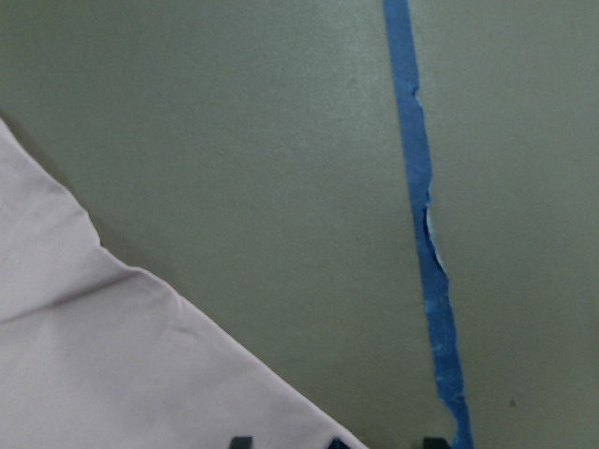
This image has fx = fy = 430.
### Please tell me the depth of the surface at <553, 413> as seen from the camera.
157 mm.

### What depth does the camera see the surface at <289, 379> at?
160 mm.

### Estimate the distance from the camera to the surface at <303, 42>.
175 mm.

### is the surface at <320, 197> closer than 85 mm to the camera
(yes/no)
No.

### Can you estimate how far the surface at <303, 42> is from the surface at <88, 110>?
91 mm.

### Estimate how far the surface at <320, 197> lies from the surface at <289, 379> in the physical scene.
69 mm.

